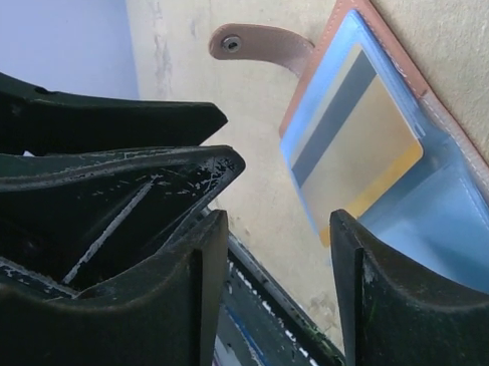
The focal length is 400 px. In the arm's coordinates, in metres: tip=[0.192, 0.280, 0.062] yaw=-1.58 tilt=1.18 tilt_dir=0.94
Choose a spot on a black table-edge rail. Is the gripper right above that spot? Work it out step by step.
Black table-edge rail: at (285, 331)
Going straight down, the gripper lands at: (359, 200)
Error right in the picture: about -0.090 m
Error up in the picture: about -0.139 m
Picture right, in the arm's axes = (cos(yaw), sin(yaw)) = (cos(-1.58), sin(-1.58)) = (-0.009, -1.000)
Picture up, in the arm's axes = (-sin(yaw), cos(yaw)) = (1.000, -0.009)
Move = error right * picture right + error up * picture up = -0.090 * (-0.009, -1.000) + (-0.139) * (1.000, -0.009) = (-0.138, 0.091) m
Target = tip + move = (0.192, 0.280) + (-0.138, 0.091) = (0.054, 0.371) m
Distance to move = sqrt((-0.138)^2 + 0.091^2) = 0.165 m
Lined up (within 0.02 m)? 0.165 >= 0.02, so no
